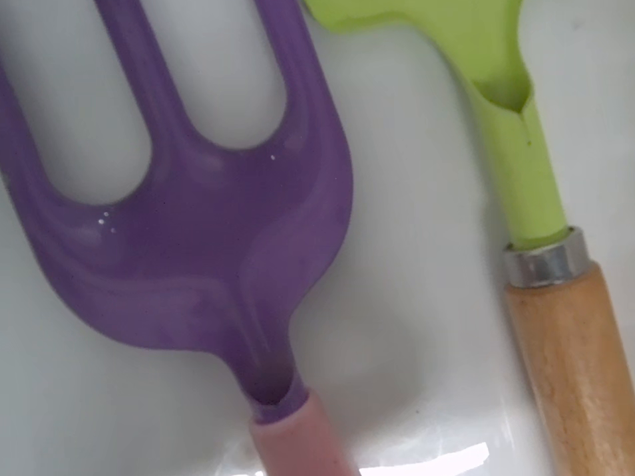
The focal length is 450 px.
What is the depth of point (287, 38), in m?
0.098
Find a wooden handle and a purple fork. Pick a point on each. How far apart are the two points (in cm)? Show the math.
Wooden handle: pixel (566, 326), depth ≈ 10.2 cm
Purple fork: pixel (185, 268), depth ≈ 9.8 cm
Difference in the image plane ≈ 8.7 cm
Depth difference = 10.2 − 9.8 = 0.4 cm
Total distance = √(difference in the image plane² + depth difference²) = √(8.7² + 0.4²) = 8.7 cm
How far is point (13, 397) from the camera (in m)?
0.103
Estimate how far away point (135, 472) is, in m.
0.110
